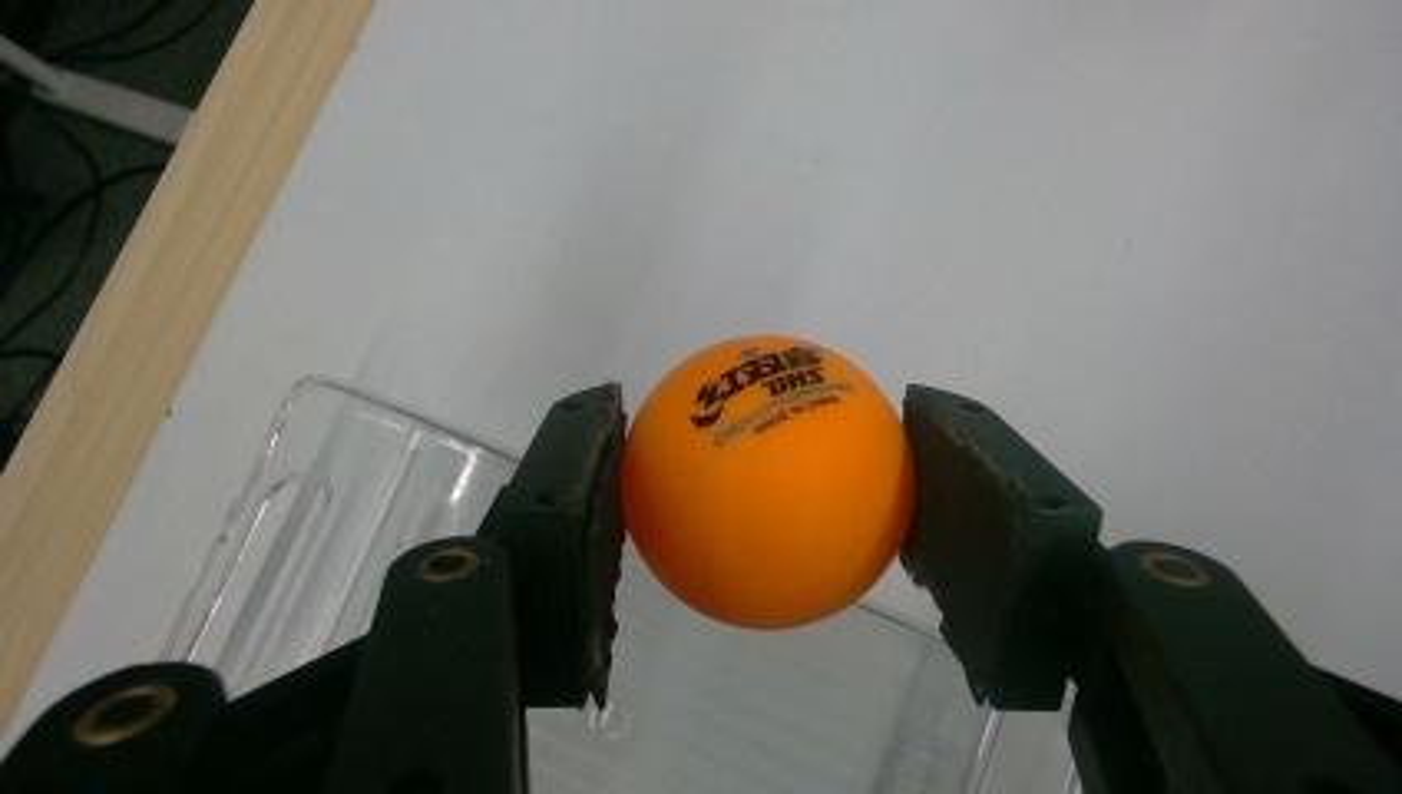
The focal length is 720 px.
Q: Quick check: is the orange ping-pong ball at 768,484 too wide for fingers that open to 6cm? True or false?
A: false
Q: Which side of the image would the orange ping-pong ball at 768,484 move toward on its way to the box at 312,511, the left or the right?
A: left
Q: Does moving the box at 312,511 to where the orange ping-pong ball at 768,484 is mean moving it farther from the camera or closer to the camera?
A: closer
